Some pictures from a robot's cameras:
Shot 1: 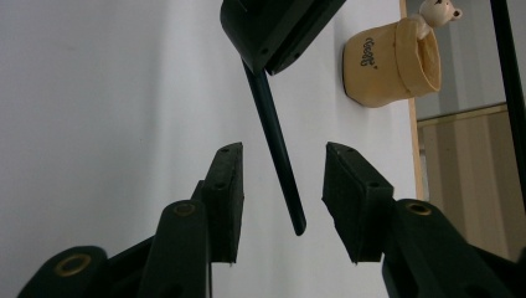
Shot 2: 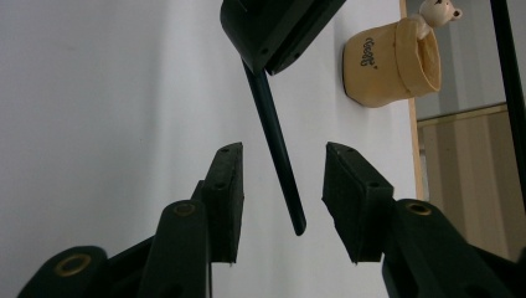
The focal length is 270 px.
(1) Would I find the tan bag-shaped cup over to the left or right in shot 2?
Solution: right
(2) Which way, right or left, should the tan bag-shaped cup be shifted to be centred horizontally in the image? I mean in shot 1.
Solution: left
